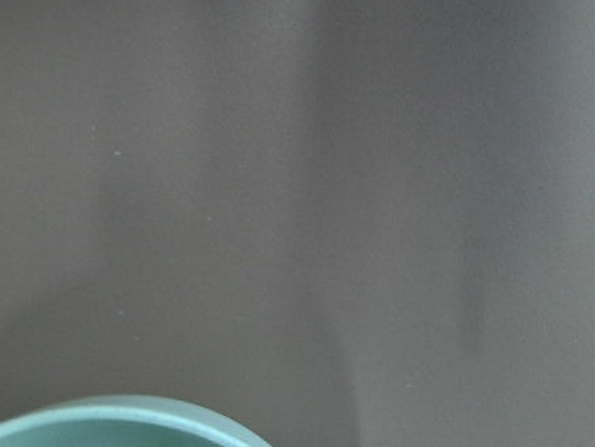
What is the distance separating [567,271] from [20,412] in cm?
18.6

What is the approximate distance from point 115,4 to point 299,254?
9.9 centimetres

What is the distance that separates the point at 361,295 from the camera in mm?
205

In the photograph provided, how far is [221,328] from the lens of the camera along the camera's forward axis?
0.204 metres

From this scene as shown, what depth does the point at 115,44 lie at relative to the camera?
0.647ft

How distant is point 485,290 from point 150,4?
0.469 ft

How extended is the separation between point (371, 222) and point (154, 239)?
0.071 m

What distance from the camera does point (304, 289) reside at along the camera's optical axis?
0.204 m

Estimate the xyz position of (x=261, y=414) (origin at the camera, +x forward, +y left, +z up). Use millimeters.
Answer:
(206, 12, -63)

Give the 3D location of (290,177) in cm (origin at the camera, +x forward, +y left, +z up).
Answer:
(20.1, 0.2, 1.5)

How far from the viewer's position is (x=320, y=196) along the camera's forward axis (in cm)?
20.2

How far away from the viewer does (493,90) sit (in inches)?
7.93

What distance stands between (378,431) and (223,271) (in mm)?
74

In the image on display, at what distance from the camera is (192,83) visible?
19.9cm

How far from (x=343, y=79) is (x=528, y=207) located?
0.074 m

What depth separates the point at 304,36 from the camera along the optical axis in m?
0.199

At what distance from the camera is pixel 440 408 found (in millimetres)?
208

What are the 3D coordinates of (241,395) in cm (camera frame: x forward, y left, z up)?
(20.6, 1.8, -5.7)
